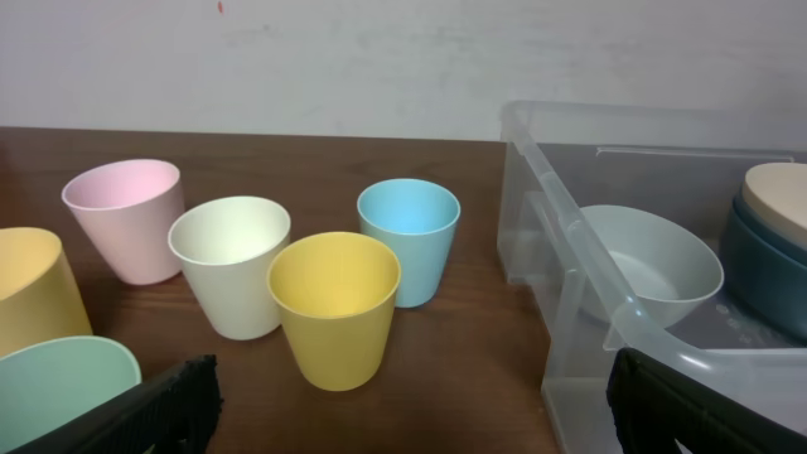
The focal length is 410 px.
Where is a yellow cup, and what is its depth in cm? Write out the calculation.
Pixel: (334, 273)
Edge pixels: (319, 234), (369, 377)
Span in the image = √((369 − 319)² + (377 − 234)²) = 151 px
Actual span ≈ 10.0 cm
Depth = focal length × actual span ÷ span in the image = 410 × 10.0 ÷ 151 = 27.2 cm
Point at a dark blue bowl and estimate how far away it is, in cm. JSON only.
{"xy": [788, 247], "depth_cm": 28.4}
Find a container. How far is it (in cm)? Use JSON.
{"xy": [657, 162], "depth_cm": 36.8}
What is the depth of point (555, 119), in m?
0.344
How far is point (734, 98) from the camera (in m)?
0.587
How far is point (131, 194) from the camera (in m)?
0.334
